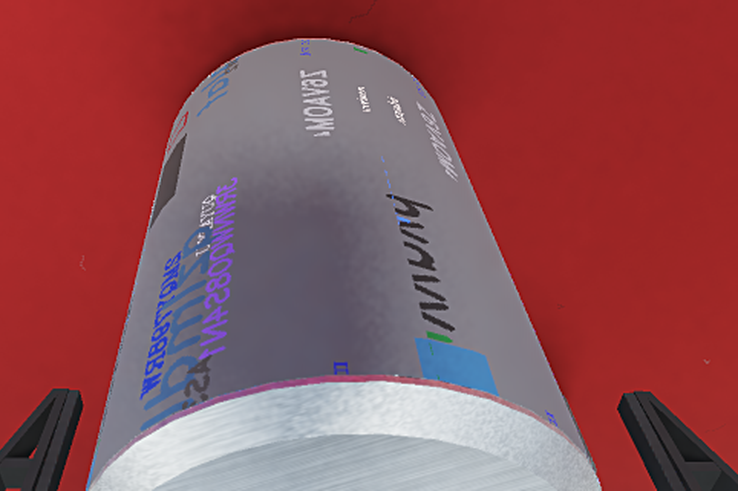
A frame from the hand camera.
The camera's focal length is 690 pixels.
1. What about the can @ 326,302, within 2 centimeters of the jaw tips?
no
2. What about the spot at 57,236, within 5 centimeters of the jaw tips?
no
3. What about the spot at 391,60, within 4 centimeters of the jaw tips?
no
4. What about the spot at 141,286, within 2 centimeters of the jaw tips?
no
